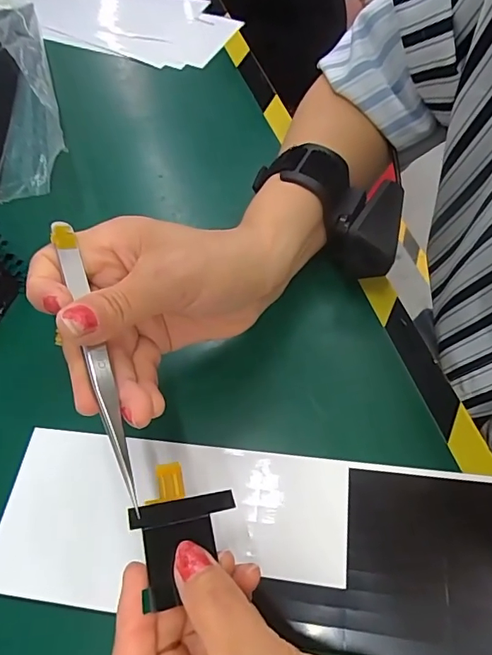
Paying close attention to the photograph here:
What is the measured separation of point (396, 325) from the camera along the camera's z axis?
0.933ft

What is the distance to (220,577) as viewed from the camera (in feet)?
0.555

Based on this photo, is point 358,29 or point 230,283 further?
point 358,29

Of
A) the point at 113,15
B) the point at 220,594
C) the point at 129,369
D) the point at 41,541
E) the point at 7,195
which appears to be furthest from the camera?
the point at 113,15

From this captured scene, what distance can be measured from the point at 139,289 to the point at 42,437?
130 mm

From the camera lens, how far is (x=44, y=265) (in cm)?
20.3

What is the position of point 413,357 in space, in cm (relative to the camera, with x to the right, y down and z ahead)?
(9.8, 1.8, 27.4)

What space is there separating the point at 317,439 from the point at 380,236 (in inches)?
4.74

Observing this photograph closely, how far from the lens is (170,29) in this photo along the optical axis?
1.640 feet

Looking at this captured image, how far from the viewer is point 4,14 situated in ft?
1.686

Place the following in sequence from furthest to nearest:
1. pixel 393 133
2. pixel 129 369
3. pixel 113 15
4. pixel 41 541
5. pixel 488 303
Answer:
pixel 113 15 → pixel 393 133 → pixel 488 303 → pixel 41 541 → pixel 129 369

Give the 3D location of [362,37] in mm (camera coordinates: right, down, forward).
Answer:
(75, -187, 299)

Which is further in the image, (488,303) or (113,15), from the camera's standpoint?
(113,15)

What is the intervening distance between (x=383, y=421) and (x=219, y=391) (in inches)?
3.72

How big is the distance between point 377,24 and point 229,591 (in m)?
0.319

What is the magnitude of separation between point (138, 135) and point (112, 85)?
5.9cm

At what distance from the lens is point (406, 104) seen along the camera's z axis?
29.8 cm

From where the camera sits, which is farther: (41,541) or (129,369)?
(41,541)

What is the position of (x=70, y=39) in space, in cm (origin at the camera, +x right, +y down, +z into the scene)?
(-18.3, -30.1, 48.7)

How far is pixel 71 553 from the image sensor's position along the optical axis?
0.240 metres

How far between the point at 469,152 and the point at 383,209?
5.5cm

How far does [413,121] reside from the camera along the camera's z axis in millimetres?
297

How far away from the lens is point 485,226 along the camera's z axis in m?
0.254
